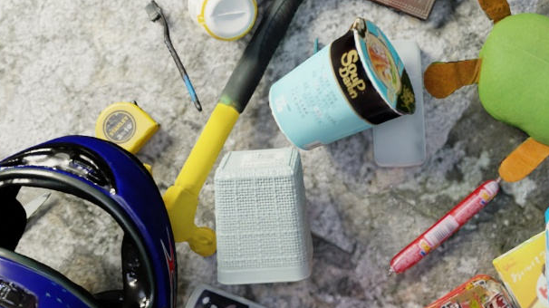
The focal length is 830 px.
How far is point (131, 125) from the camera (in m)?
0.871
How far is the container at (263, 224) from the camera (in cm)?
81.5
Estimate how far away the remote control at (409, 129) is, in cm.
88.2
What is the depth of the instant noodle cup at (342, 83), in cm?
83.8
